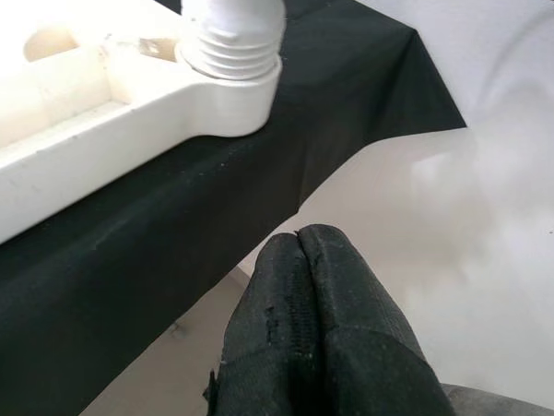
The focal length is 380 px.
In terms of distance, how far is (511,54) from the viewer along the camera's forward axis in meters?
0.332

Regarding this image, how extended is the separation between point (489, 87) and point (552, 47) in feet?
0.183

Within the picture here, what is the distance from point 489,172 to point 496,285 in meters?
0.173

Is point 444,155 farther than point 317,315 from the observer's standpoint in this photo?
Yes

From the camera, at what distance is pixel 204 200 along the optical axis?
230 millimetres

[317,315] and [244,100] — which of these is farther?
[244,100]

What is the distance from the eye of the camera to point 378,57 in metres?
0.345

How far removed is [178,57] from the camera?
211 mm

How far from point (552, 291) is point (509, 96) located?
25.0cm

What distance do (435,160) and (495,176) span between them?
2.57 inches

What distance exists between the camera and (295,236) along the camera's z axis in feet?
0.301

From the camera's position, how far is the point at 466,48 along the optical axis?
34.9 centimetres

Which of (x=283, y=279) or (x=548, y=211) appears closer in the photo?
(x=283, y=279)

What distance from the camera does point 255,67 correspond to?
7.97 inches

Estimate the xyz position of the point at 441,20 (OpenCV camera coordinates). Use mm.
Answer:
(154, -176, 348)

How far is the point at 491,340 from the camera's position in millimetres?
553

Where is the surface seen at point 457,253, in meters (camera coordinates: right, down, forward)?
(0.242, 0.061, 0.502)
